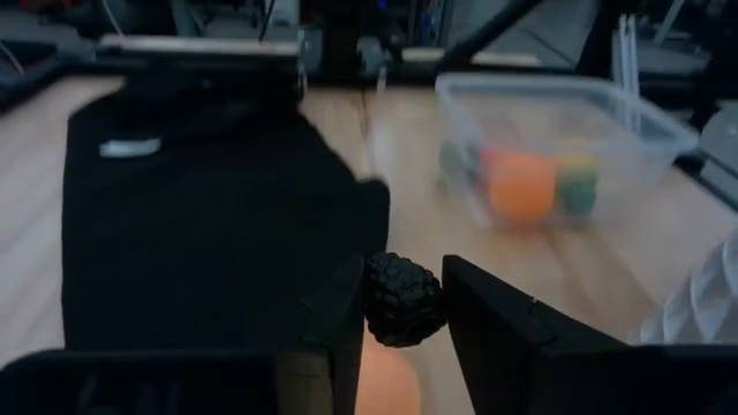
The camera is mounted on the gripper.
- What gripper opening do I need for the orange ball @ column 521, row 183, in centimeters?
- 5.0 cm.
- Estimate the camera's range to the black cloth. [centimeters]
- 27.7 cm.
